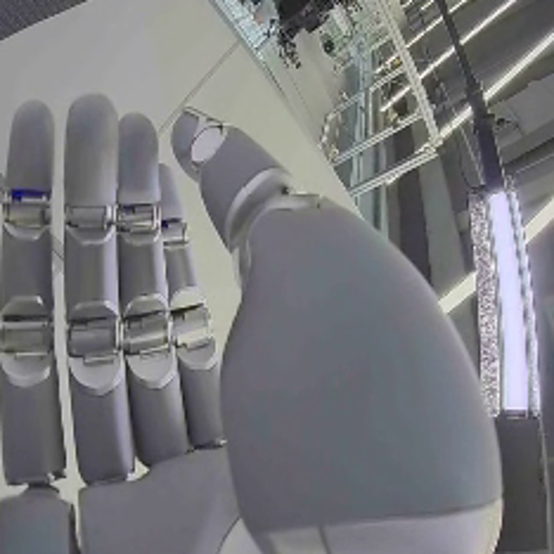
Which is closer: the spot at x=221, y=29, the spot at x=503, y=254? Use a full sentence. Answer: Out of the spot at x=221, y=29 and the spot at x=503, y=254, closest to the camera is the spot at x=503, y=254.
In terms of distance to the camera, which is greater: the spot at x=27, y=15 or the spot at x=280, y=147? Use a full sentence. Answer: As for the spot at x=27, y=15 and the spot at x=280, y=147, the farther away is the spot at x=280, y=147.
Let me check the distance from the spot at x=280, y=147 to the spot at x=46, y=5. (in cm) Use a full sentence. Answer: The distance of the spot at x=280, y=147 from the spot at x=46, y=5 is about 118.5 centimetres.
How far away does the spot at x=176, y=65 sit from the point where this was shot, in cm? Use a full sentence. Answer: The picture puts the spot at x=176, y=65 at a depth of 111.4 centimetres.
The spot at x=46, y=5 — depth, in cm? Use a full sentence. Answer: Relative to the camera, the spot at x=46, y=5 sits at a depth of 25.5 centimetres.
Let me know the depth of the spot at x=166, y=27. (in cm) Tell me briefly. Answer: The spot at x=166, y=27 is at a depth of 108.4 centimetres.
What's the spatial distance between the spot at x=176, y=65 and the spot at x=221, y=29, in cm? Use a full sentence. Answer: The spot at x=176, y=65 and the spot at x=221, y=29 sit about 27.0 centimetres from each other.
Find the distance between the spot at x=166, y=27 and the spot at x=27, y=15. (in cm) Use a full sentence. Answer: As the crow flies, the spot at x=166, y=27 to the spot at x=27, y=15 is 103.6 centimetres.
